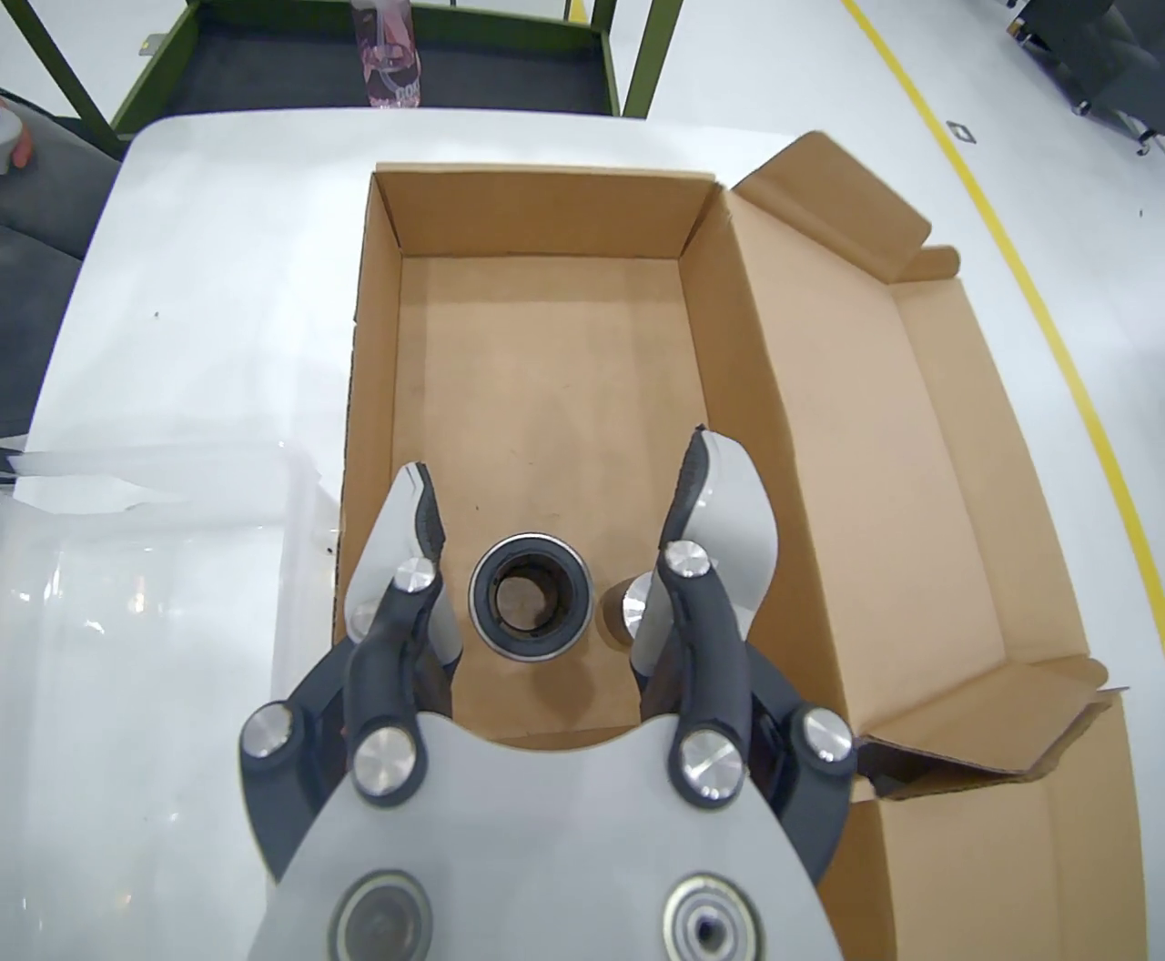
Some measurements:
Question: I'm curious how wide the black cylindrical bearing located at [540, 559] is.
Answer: About 5.1 centimeters, judging by the image.

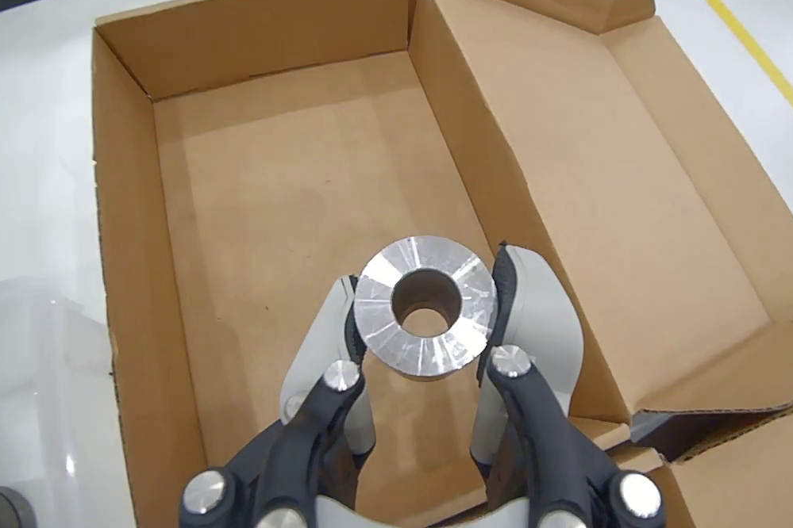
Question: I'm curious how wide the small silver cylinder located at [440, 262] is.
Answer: About 4.0 centimeters, judging by the image.

